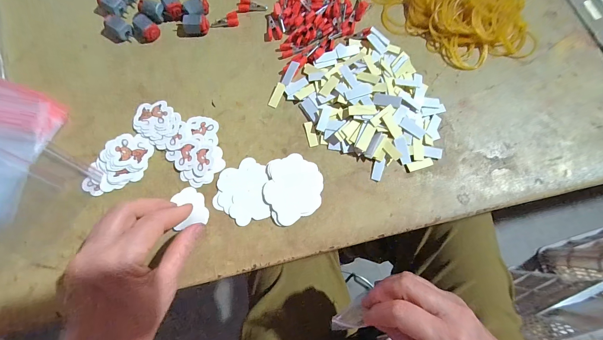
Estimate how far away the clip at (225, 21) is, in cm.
32.6
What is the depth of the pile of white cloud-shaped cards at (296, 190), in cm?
28.0
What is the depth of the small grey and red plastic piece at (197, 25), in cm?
31.9
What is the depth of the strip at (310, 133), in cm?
29.5
